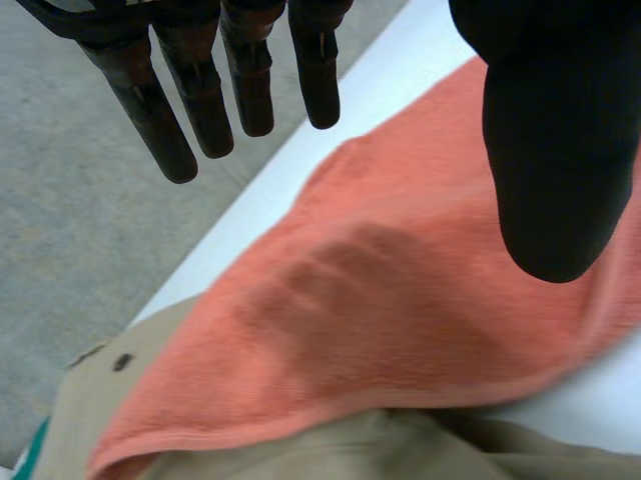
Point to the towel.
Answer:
[401,301]

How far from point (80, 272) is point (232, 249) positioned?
9.60 inches

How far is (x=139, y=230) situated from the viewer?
25.29 inches

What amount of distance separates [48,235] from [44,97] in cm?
19.6

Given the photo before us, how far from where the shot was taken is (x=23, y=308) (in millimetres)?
572

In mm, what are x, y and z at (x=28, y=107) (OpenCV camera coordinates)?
(-404, -188, 537)

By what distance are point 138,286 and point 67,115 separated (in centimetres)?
28.1

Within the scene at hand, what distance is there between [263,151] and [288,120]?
0.081 meters

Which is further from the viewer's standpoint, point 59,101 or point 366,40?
point 366,40

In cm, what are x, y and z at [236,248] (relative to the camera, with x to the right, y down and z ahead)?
(-12.6, 0.8, 58.5)

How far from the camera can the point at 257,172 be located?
0.741 metres

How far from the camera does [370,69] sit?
729 millimetres

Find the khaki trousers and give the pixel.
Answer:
(351, 451)

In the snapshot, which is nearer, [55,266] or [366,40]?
[55,266]

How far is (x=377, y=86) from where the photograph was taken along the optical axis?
2.134 ft

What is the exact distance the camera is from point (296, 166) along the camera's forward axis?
647mm

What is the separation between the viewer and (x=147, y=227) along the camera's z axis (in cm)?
64.9

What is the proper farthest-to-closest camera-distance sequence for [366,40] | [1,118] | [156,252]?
[366,40], [156,252], [1,118]

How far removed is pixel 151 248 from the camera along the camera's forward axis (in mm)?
657
